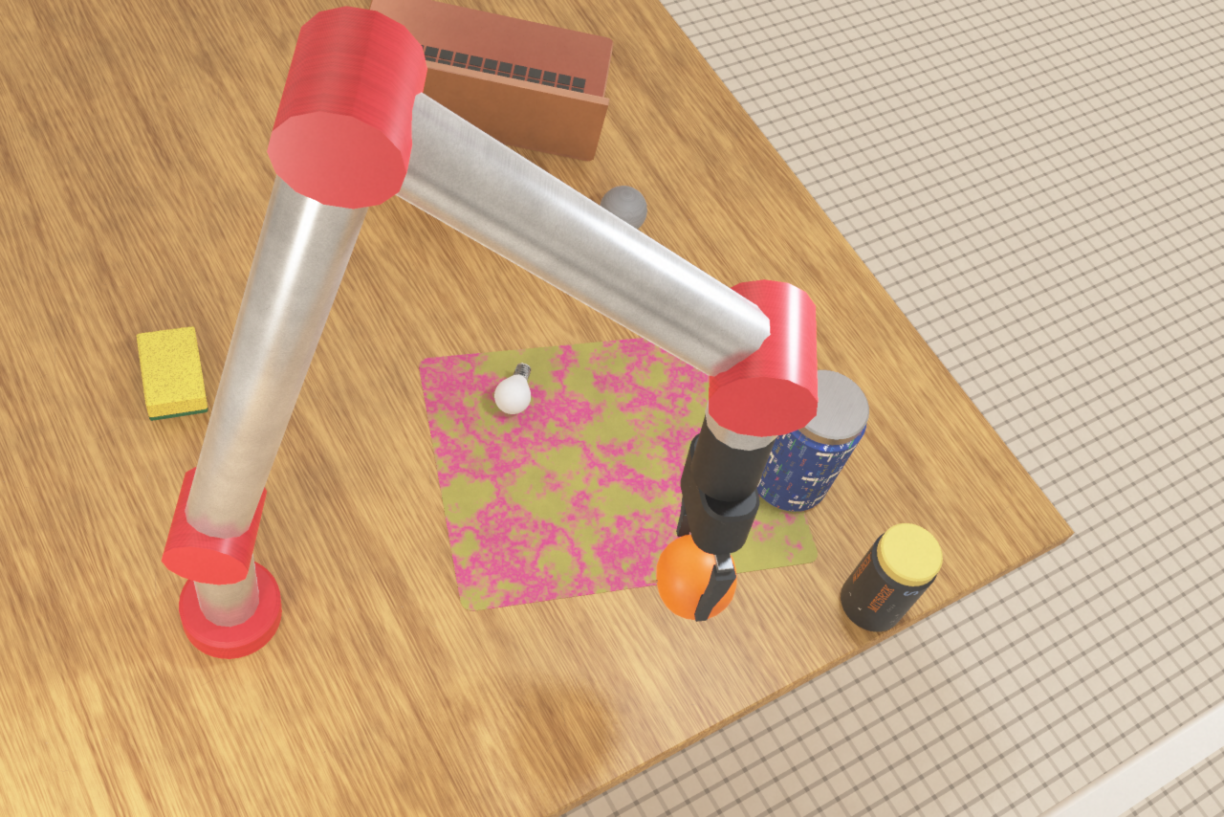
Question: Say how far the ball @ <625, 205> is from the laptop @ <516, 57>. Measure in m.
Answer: It comes to 0.30 metres.

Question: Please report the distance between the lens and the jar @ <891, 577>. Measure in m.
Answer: Maybe 1.26 metres.

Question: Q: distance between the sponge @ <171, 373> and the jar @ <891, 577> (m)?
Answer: My estimate is 0.75 metres.

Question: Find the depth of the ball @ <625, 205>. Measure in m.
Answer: About 1.54 metres.

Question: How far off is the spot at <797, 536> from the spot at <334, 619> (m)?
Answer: They're about 0.49 metres apart.

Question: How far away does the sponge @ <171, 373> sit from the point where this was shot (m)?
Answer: 1.34 metres or so.

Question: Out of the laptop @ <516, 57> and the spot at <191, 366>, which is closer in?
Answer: The spot at <191, 366> is closer.

